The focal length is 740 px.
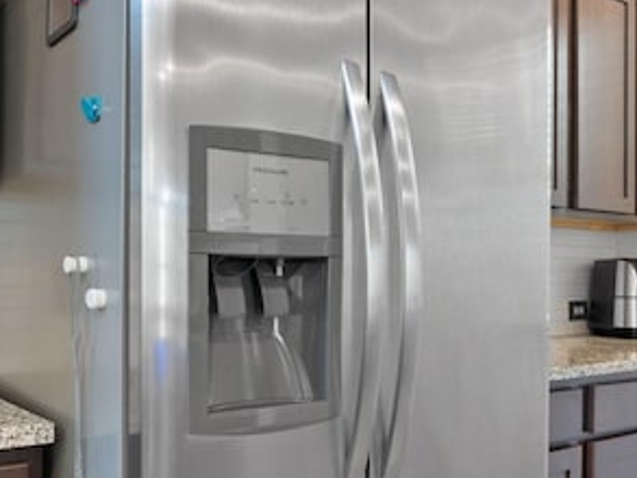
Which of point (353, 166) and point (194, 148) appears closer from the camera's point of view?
point (194, 148)

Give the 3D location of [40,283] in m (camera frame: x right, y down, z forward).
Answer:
(-0.54, 0.08, 1.36)

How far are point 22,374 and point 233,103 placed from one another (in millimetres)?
739

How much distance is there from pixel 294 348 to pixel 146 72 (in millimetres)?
506

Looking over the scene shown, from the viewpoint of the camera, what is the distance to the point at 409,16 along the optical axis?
1.43 metres

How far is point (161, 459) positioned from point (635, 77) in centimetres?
286

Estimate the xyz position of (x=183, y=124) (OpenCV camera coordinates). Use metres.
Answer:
(-0.20, -0.17, 1.07)

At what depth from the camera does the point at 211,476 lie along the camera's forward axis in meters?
1.08

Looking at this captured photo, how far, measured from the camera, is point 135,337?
1.03m

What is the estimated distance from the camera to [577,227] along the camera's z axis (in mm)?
3525

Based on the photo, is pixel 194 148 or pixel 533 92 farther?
pixel 533 92

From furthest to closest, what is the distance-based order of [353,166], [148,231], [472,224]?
[472,224]
[353,166]
[148,231]

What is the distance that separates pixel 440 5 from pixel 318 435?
2.72ft

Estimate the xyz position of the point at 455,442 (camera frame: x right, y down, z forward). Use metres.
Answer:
(0.25, 0.39, 1.46)

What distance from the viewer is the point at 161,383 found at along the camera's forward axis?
103cm

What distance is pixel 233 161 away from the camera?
3.68 ft

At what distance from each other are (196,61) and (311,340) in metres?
0.49

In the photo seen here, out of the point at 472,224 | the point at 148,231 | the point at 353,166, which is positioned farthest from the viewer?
the point at 472,224

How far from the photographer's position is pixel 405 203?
134cm

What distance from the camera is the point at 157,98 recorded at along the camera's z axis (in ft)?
3.44

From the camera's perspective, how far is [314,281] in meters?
1.25

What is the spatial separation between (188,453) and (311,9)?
28.9 inches
